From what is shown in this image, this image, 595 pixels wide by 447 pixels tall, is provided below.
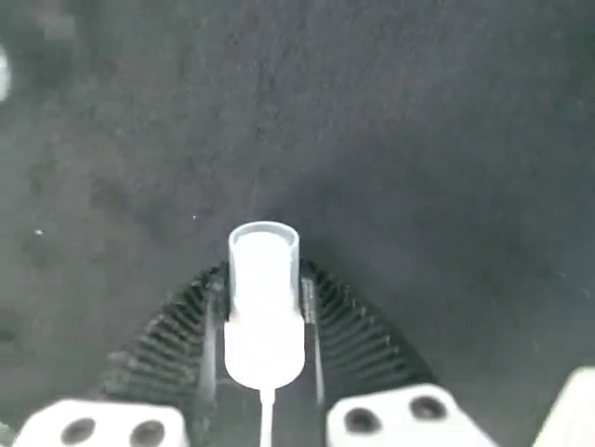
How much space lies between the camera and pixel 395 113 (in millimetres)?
126

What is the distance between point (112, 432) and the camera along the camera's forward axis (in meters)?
0.07

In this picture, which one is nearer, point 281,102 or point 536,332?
point 281,102

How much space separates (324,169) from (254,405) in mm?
101

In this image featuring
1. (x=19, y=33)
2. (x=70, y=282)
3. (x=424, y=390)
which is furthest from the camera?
(x=70, y=282)

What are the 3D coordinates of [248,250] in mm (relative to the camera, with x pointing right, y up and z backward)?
(-12, -9, -118)

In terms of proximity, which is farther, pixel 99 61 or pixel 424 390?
pixel 99 61

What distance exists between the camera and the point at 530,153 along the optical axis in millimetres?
132

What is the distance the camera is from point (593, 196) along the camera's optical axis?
0.454 feet

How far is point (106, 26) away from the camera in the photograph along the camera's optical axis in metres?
0.12

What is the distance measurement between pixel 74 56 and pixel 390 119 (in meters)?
0.09

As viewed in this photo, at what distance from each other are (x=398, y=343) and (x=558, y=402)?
126 millimetres

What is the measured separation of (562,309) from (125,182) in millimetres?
160

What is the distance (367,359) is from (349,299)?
2.3 cm

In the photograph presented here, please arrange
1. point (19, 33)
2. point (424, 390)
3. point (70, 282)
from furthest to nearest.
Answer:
point (70, 282) > point (19, 33) > point (424, 390)

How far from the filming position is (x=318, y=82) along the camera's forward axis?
0.12 meters

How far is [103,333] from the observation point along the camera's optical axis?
154mm

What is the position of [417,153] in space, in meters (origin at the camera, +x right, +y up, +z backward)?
(0.039, 0.020, -0.131)

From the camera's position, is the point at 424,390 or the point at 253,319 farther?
the point at 253,319

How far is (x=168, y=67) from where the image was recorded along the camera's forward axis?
0.392ft

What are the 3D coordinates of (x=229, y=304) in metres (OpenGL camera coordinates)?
(-0.018, -0.025, -0.122)

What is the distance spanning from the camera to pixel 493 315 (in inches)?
6.16

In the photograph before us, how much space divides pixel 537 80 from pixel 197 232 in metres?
0.11
